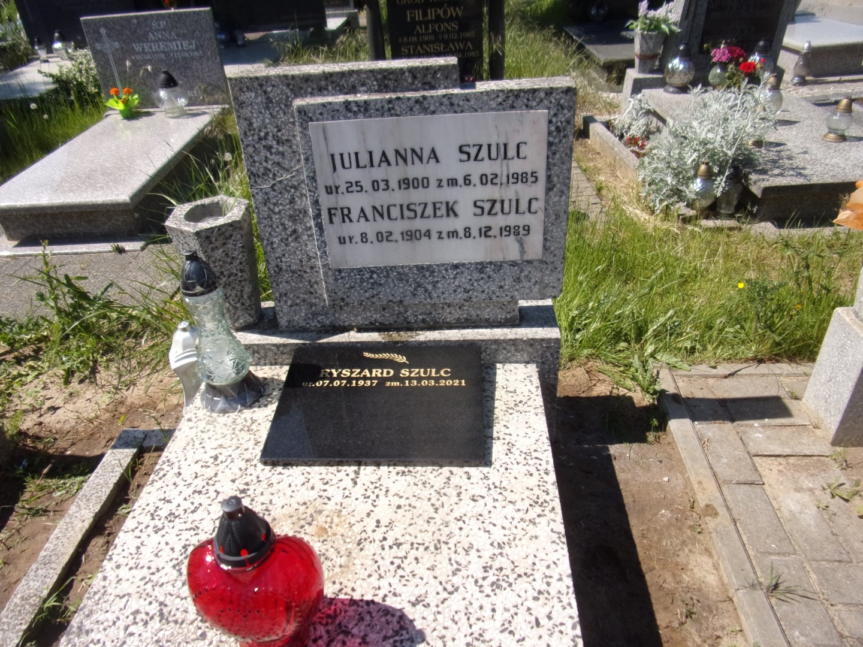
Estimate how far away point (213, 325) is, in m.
1.225
